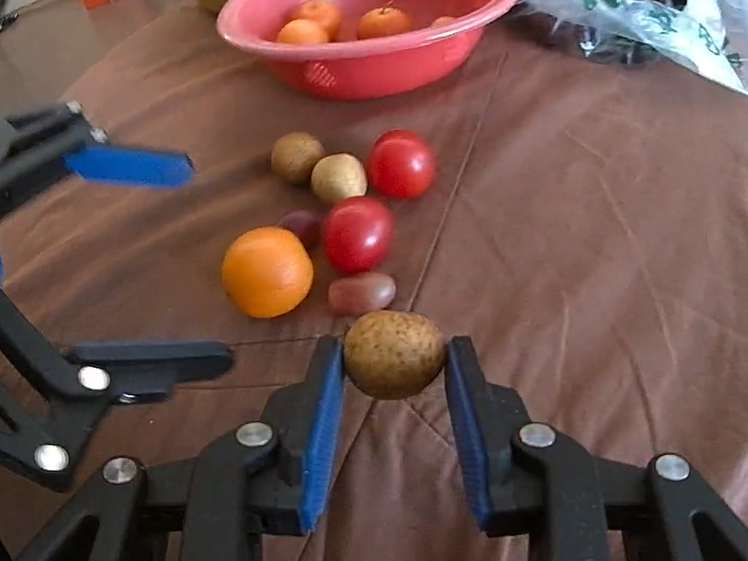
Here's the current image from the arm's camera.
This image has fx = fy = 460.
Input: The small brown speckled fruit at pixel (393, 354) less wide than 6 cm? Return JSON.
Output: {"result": true}
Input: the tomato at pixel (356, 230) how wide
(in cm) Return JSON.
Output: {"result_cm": 2.9}
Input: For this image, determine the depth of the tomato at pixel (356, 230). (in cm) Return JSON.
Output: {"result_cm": 17.6}
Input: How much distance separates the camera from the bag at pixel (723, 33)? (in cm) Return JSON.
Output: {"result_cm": 26.1}
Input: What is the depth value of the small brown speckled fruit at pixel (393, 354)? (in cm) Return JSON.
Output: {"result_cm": 11.1}
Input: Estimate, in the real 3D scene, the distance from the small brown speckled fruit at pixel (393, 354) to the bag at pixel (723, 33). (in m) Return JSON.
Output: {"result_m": 0.353}
